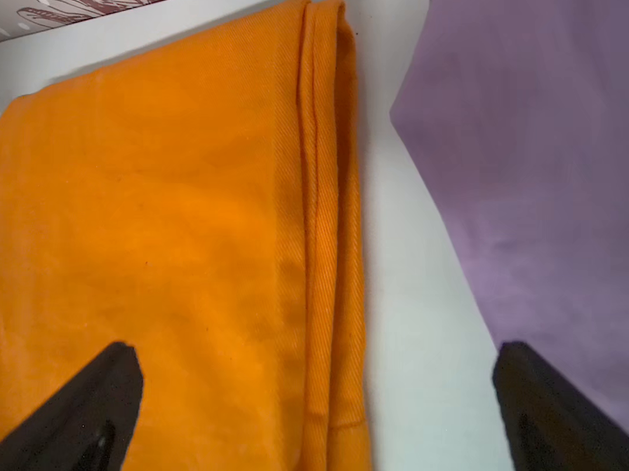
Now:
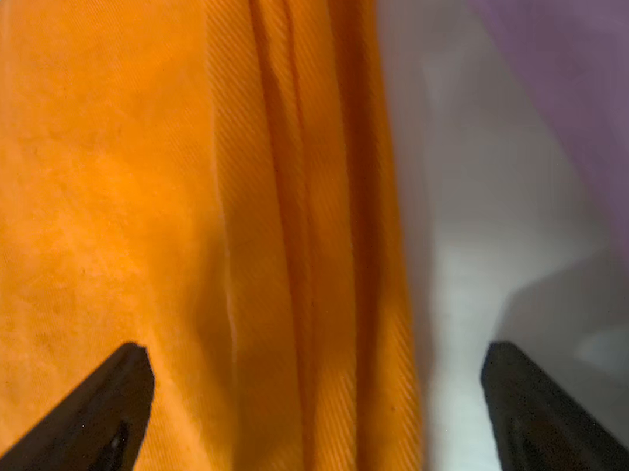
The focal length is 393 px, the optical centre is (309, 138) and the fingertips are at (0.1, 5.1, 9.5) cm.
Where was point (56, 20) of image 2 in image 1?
[148, 97]
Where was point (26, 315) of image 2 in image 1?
[89, 296]
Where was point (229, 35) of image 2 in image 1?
[286, 129]
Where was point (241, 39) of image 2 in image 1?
[292, 132]
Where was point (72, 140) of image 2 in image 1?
[154, 175]
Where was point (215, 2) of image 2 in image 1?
[281, 112]
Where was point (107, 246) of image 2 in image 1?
[173, 245]
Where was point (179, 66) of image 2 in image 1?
[249, 139]
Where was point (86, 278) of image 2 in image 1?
[148, 268]
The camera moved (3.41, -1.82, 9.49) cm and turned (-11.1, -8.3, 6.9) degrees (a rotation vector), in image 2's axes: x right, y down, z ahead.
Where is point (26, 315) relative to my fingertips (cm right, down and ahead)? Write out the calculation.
Match in image 1: (89, 296)
Lens distortion: small
With the camera's turn undone = (89, 296) rotated by (11.1, 8.3, -6.9) degrees = (182, 225)
Disparity in x = 182 - 26 = 156 px
Pixels from centre = 182 - 309 = -127 px
Depth = (focal length · move right - pixels from centre · move ahead) / disparity = (393 · 3.41 - (-127) · 9.49) / 156 = (1340.13 - (-1205.23)) / 156 = 2545.36 / 156 = 16.3 cm
Right of the camera ≈ -11.8 cm
Down from the camera ≈ 6.9 cm
From the fingertips = (right, down, depth) - fingertips = (-11.8, 6.9, 16.3) - (0.1, 5.1, 9.5) = (-11.9, 1.8, 6.8) cm
Would the fingertips close on that exact spot? no
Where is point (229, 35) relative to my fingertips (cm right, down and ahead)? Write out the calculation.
Match in image 1: (286, 129)
Lens distortion: small
With the camera's turn undone = (286, 129) rotated by (11.1, 8.3, -6.9) degrees = (338, 51)
Disparity in x = 338 - 229 = 109 px
Pixels from centre = 338 - 309 = 29 px
Depth = (focal length · move right - pixels from centre · move ahead) / disparity = (393 · 3.41 - 29 · 9.49) / 109 = (1340.13 - 275.21) / 109 = 1064.92 / 109 = 9.8 cm
Right of the camera ≈ -2.0 cm
Down from the camera ≈ -2.4 cm
From the fingertips = (right, down, depth) - fingertips = (-2.0, -2.4, 9.8) - (0.1, 5.1, 9.5) = (-2.1, -7.5, 0.3) cm
Would the fingertips close on that exact spot? no
